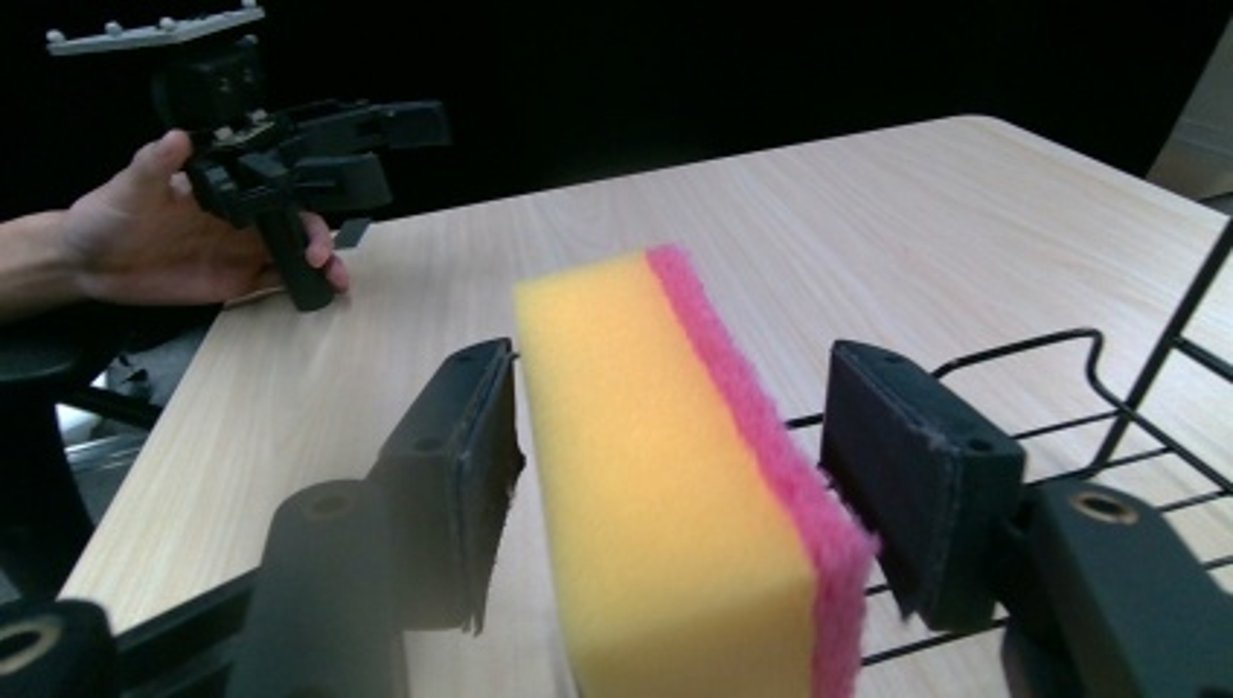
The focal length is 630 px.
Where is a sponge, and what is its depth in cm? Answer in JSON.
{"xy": [713, 554], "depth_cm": 6.2}
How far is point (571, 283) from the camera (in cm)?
10.5
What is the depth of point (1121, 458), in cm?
23.3
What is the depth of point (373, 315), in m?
0.374
